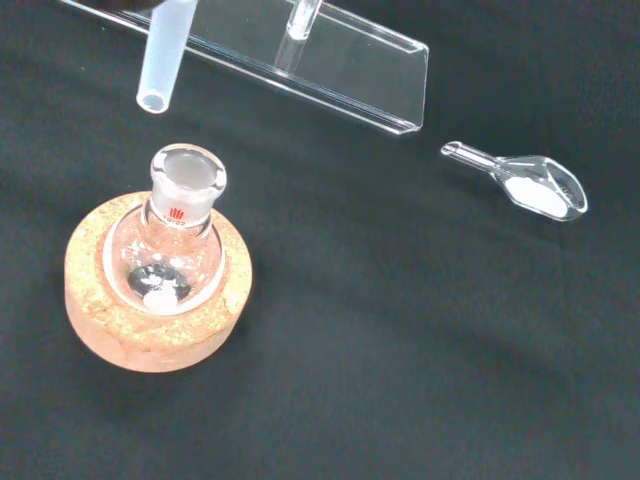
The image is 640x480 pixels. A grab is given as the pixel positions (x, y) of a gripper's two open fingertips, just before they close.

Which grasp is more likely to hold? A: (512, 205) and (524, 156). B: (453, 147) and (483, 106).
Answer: A

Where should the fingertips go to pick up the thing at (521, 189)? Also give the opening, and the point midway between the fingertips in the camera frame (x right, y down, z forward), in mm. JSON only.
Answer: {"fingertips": [[483, 196], [510, 149]], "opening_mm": 61, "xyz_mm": [119, -47, 419]}

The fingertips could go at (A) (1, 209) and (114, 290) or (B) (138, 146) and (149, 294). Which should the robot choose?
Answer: B

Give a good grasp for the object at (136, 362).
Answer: [[93, 178], [259, 218]]

